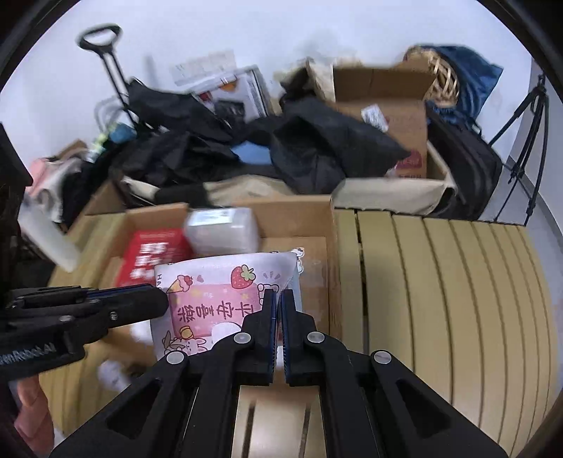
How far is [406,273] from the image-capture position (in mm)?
242

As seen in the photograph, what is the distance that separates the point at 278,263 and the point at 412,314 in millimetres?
187

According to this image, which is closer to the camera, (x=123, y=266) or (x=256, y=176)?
(x=123, y=266)

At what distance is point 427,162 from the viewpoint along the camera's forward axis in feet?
1.24

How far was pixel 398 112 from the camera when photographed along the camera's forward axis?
0.33 meters

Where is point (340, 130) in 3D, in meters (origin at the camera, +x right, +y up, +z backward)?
(0.081, 0.142, -0.252)

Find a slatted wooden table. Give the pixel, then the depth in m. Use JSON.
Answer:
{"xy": [439, 281], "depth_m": 0.226}

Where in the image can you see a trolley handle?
[102, 39]

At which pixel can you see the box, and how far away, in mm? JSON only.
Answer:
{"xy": [299, 215], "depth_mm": 260}

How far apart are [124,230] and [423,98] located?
23.51 inches

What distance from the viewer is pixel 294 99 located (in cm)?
51.6

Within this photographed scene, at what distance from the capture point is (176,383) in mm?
51

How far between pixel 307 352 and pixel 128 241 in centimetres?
32.6

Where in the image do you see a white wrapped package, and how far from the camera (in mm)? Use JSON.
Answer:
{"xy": [221, 229], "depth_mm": 241}

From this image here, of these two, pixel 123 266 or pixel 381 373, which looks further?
pixel 123 266

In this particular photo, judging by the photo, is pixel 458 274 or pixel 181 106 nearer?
pixel 458 274

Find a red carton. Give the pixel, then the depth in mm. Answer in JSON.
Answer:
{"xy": [155, 254], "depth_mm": 264}

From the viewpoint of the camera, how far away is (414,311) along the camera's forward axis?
0.21 meters

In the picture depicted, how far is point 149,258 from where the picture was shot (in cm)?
26.1

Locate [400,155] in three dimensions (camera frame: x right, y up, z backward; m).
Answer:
(0.166, 0.113, -0.246)

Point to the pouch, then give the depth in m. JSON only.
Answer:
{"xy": [210, 281], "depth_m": 0.141}

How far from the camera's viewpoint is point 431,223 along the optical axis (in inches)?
11.09

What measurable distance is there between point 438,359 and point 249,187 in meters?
0.37
